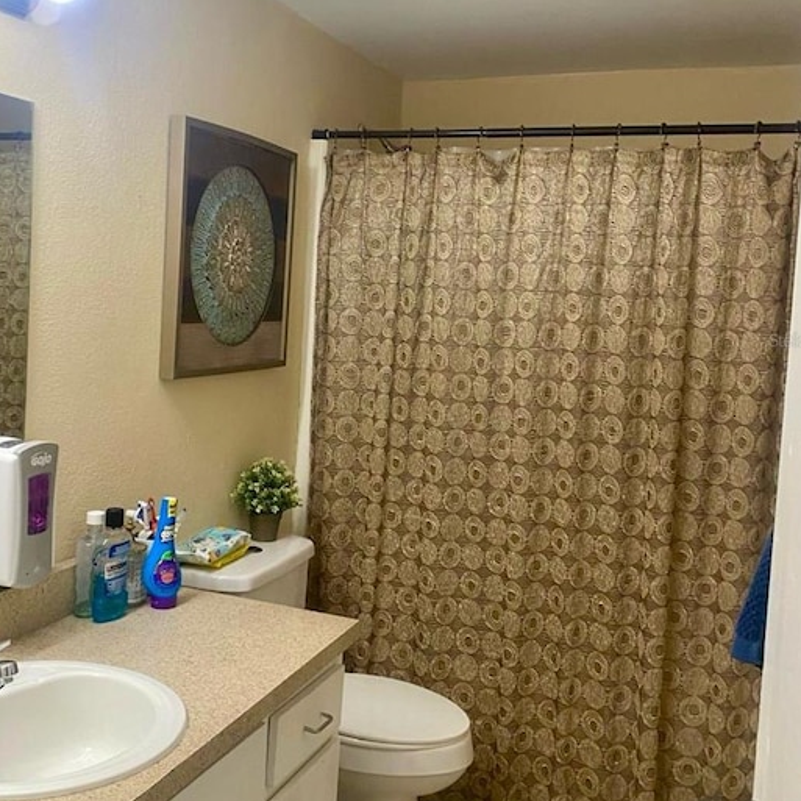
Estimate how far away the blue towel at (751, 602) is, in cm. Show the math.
Opposite edges: (771, 532), (759, 669)
Actual span ≈ 17.7 cm
Apparent span = sqrt((771 - 759)^2 + (669 - 532)^2) = 138 px
Focal length ≈ 960 px
Distance = focal length * actual span / apparent span = 960 * 17.7 / 138 = 123.1 cm
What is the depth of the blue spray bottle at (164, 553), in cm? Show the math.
Opposite edges: (162, 497), (161, 610)
Actual span ≈ 23.3 cm
Apparent span = sqrt((162 - 161)^2 + (610 - 497)^2) = 113 px
Distance = focal length * actual span / apparent span = 960 * 23.3 / 113 = 197.9 cm
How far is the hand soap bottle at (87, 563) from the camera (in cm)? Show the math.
Opposite edges: (94, 509), (78, 618)
Actual span ≈ 22.0 cm
Apparent span = sqrt((94 - 78)^2 + (618 - 509)^2) = 110 px
Distance = focal length * actual span / apparent span = 960 * 22.0 / 110 = 192.0 cm
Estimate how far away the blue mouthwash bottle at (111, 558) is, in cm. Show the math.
Opposite edges: (113, 507), (108, 622)
Actual span ≈ 23.0 cm
Apparent span = sqrt((113 - 108)^2 + (622 - 507)^2) = 115 px
Distance = focal length * actual span / apparent span = 960 * 23.0 / 115 = 192.0 cm
